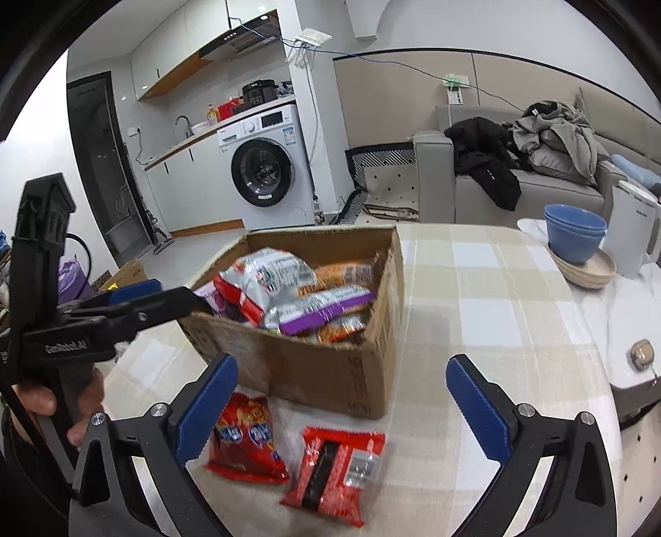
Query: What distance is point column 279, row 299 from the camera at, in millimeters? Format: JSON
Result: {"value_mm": 226}
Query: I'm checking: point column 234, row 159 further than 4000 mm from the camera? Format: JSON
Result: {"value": false}
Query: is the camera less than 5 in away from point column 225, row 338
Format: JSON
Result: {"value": false}
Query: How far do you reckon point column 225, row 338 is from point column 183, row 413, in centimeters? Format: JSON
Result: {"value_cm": 14.3}
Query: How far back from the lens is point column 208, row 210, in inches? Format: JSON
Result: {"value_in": 85.9}
